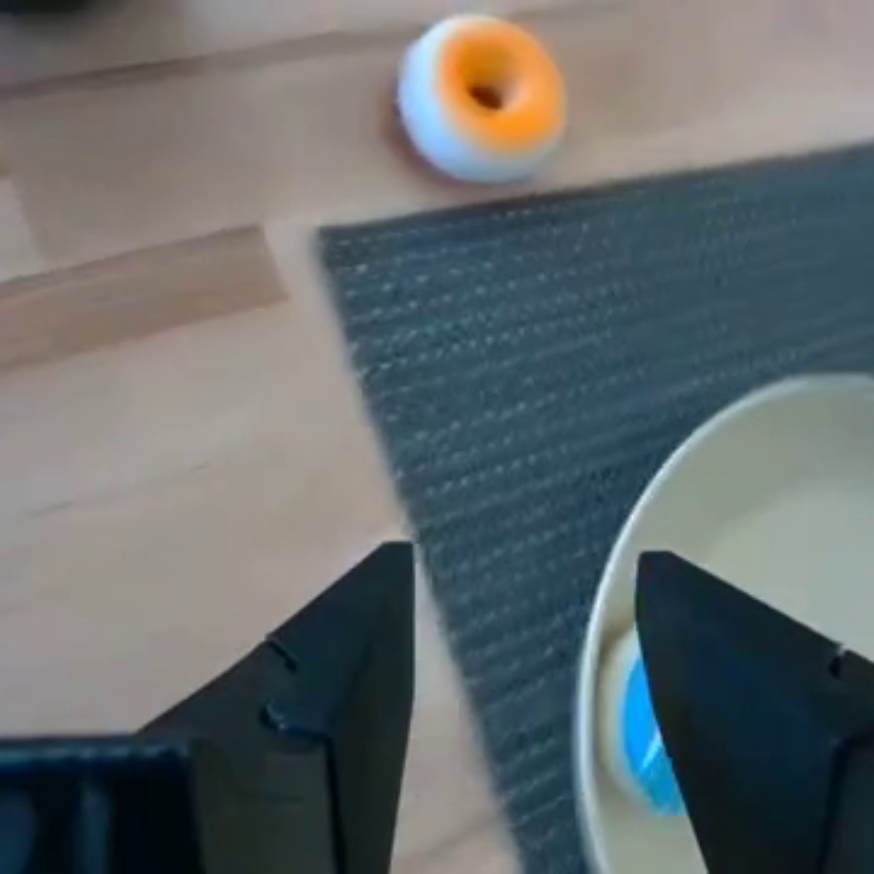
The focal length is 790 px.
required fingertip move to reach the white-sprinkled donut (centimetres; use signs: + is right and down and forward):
-0.5, -7.4, 15.2
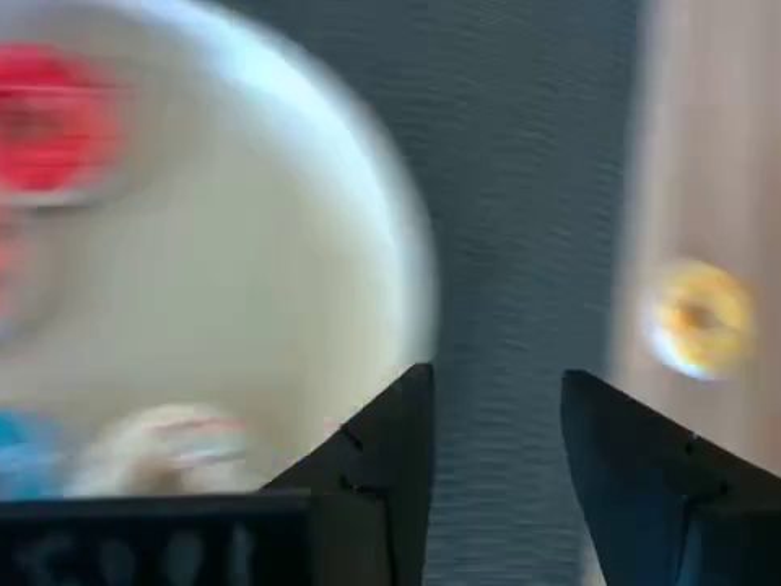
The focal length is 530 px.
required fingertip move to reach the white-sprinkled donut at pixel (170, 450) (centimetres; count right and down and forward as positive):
-10.8, 5.3, 5.2
